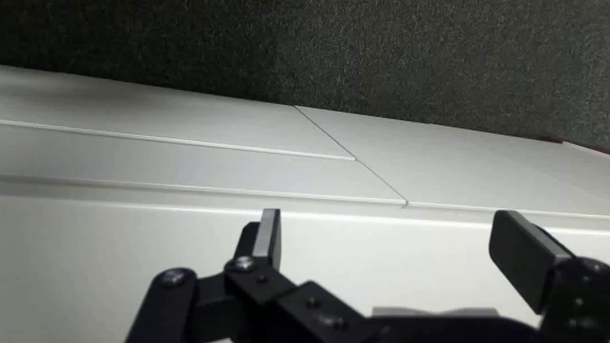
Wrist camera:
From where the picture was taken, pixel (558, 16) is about 143.8 centimeters away.
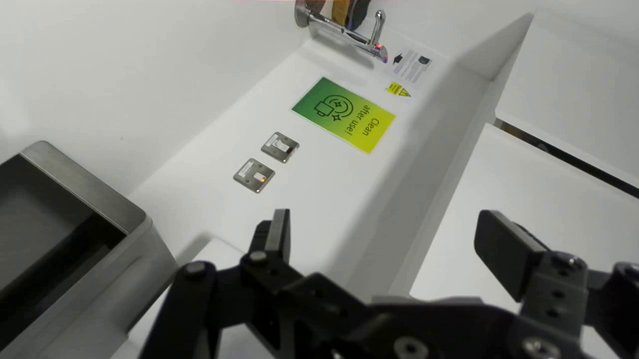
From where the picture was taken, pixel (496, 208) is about 61.6 centimeters away.
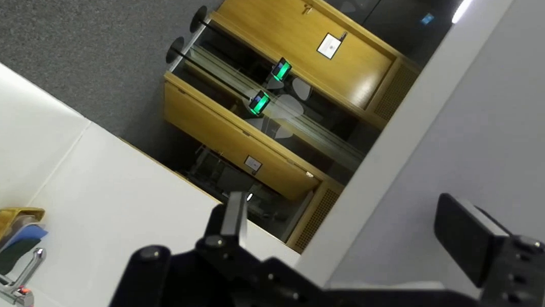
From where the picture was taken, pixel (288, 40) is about 484.5 centimeters away.
